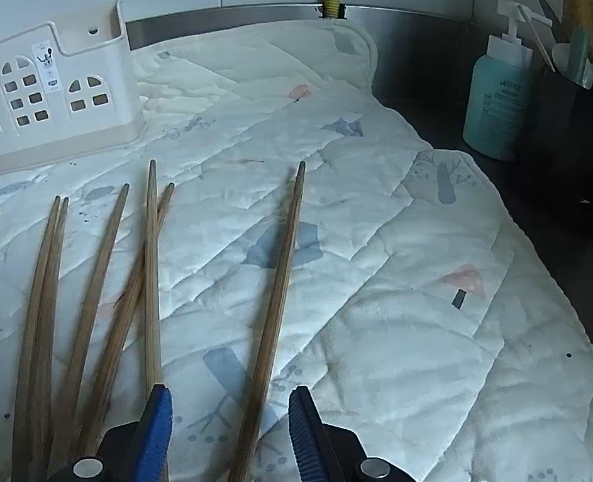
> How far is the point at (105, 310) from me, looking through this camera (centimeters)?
The range from the camera to the point at (105, 310) is 17.6 centimeters.
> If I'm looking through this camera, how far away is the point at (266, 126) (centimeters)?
The point at (266, 126) sits 35.9 centimeters from the camera.
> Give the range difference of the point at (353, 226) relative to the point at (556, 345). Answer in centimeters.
The depth of the point at (353, 226) exceeds that of the point at (556, 345) by 6.4 centimeters.
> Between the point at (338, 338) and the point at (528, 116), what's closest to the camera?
The point at (338, 338) and the point at (528, 116) differ in depth, and the closer of them is the point at (338, 338).
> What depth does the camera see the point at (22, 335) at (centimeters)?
In camera coordinates, the point at (22, 335) has a depth of 16.1 centimeters.
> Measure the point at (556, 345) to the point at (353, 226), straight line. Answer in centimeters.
Measured in 3D, the distance from the point at (556, 345) to the point at (353, 226) is 13.5 centimeters.
